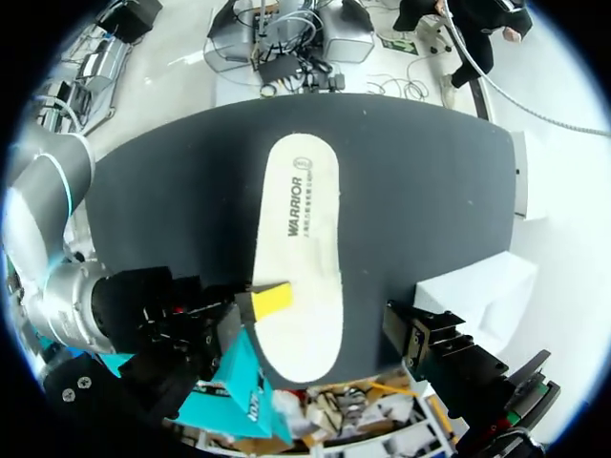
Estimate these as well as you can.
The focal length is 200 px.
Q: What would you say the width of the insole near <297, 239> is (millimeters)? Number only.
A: 71
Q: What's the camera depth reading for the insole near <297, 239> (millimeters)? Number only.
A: 169
